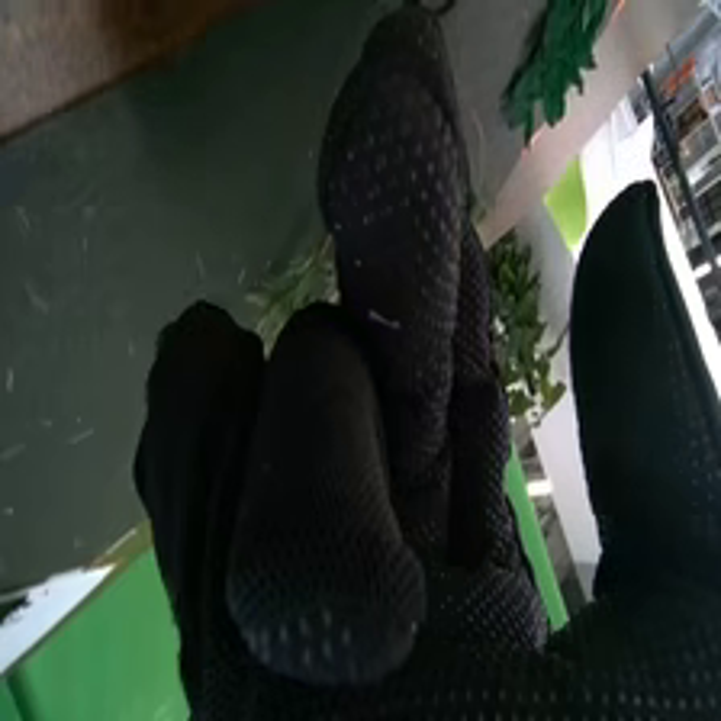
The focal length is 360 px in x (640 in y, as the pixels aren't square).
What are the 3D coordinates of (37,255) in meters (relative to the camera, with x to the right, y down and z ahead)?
(-0.082, -0.014, 0.091)

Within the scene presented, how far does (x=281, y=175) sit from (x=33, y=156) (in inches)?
2.85

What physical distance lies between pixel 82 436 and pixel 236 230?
9.1 centimetres

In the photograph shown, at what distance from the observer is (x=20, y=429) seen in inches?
5.05

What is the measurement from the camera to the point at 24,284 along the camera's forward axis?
0.094 metres

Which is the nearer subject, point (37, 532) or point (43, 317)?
point (43, 317)

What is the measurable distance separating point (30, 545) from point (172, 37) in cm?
20.4

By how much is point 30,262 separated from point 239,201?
0.058 meters

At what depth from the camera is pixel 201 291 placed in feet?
0.485

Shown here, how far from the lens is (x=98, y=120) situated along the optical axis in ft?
0.263

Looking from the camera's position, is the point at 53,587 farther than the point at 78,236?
Yes

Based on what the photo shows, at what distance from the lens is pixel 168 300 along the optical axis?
0.138 m

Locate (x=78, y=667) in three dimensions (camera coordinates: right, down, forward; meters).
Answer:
(-0.867, 0.531, 1.096)

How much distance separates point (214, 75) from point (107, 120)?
0.025 m

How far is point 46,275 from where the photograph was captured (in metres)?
0.097

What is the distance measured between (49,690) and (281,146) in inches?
56.78

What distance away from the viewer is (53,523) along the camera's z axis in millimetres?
196

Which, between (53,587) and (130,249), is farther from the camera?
(53,587)

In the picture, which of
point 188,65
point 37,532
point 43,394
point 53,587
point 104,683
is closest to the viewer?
point 188,65

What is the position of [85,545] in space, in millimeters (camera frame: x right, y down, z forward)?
(-197, 75, 254)

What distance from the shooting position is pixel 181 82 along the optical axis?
8.8 cm

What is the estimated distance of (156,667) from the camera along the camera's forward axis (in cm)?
113.8

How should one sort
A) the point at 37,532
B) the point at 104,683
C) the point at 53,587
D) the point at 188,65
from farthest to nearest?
the point at 104,683 > the point at 53,587 > the point at 37,532 > the point at 188,65
